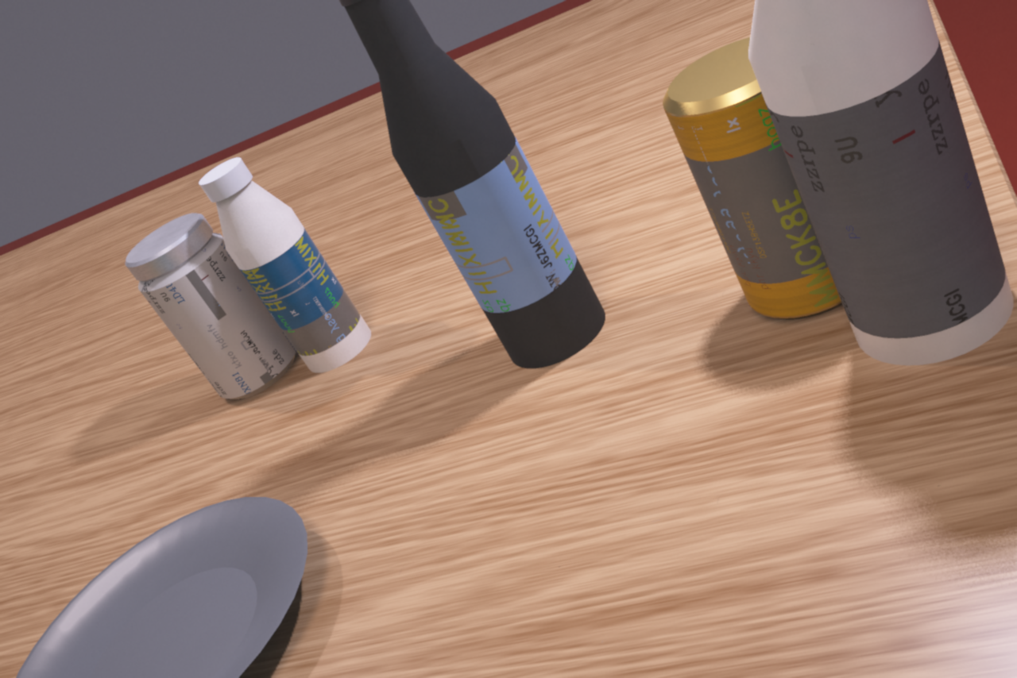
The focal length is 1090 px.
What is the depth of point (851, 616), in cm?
37.4
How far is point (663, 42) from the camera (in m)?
0.939
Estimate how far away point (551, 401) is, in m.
0.568
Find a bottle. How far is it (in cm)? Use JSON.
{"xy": [285, 269], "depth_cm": 68.4}
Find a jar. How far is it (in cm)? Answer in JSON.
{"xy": [210, 307], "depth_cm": 70.6}
